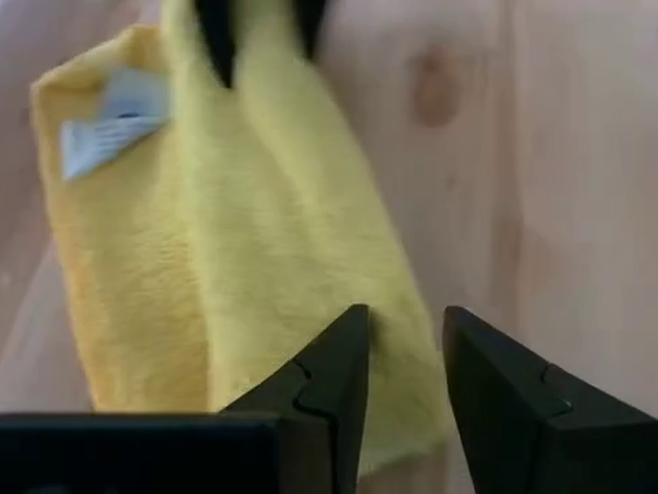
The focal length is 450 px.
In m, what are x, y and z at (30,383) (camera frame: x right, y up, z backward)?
(-0.074, -0.034, -0.117)

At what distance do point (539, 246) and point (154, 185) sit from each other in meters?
0.120

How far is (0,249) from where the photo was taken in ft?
0.418

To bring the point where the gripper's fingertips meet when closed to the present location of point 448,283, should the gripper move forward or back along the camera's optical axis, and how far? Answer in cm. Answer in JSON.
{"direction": "forward", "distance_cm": 2.4}

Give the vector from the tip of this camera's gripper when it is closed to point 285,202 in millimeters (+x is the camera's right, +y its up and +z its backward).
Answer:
(-33, 32, -13)

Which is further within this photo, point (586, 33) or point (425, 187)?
point (586, 33)

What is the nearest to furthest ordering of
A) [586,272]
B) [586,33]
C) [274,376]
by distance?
[274,376], [586,272], [586,33]

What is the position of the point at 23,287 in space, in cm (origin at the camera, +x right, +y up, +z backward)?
(-8.0, -1.1, -12.4)

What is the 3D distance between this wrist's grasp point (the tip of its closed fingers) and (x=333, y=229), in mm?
32

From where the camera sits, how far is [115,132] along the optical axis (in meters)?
0.138

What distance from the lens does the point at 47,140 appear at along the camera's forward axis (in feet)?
0.445

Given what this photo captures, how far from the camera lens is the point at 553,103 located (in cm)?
15.6

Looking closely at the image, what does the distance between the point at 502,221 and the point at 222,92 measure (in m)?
0.095

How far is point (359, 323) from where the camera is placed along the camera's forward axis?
9.3cm

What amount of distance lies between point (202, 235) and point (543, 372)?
8.8 centimetres

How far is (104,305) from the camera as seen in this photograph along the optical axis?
121 mm

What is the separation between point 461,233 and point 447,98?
0.167 feet

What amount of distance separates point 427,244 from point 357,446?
70 mm

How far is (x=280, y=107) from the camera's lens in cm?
12.8

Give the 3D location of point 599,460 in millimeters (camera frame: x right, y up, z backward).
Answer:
(30, -23, -45)

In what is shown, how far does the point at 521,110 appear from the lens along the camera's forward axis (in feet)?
0.504

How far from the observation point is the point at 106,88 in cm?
14.3

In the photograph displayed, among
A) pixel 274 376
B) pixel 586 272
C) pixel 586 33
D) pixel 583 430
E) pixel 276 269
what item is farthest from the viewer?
pixel 586 33

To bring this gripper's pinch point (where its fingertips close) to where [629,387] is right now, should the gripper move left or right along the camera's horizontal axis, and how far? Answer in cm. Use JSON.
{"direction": "right", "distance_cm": 7.0}

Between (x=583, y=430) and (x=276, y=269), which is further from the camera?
(x=276, y=269)

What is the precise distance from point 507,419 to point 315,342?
35 millimetres

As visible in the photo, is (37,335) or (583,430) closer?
(583,430)
